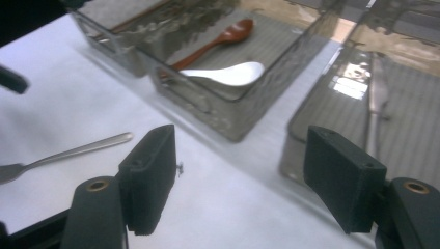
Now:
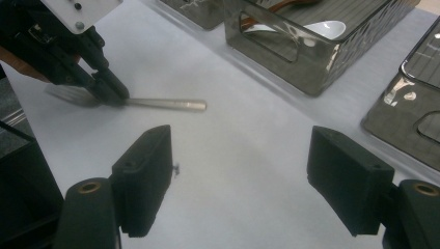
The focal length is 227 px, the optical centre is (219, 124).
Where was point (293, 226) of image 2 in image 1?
out of view
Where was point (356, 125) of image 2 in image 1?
[274, 168]
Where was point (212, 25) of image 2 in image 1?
[141, 73]
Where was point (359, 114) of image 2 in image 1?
[278, 156]
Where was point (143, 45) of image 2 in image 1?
[74, 98]
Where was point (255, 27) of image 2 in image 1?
[182, 73]
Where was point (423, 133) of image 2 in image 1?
hidden
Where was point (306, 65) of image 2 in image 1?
[219, 117]
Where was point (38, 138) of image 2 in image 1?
out of view
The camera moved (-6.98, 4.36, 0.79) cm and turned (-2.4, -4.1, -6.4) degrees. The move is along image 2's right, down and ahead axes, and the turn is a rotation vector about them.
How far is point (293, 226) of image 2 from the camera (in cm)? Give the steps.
Same point in image 1: out of view, so can't triangulate
Depth by eye: about 18.7 cm
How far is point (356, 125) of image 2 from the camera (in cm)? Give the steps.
Same point in image 1: (274, 168)
Lens distortion: small
Corrected for the turn = (274, 168) rotated by (2.4, 4.1, 6.4) degrees = (286, 166)
Shift in x = 286 - 356 = -70 px
Pixels from centre = 286 - 219 = 67 px
Depth = (focal length * move right - pixels from centre * move ahead) / shift = (227 * (-6.98) - 67 * 0.79) / (-70) = (-1584.46 - 52.93) / (-70) = -1637.39 / (-70) = 23.4 cm
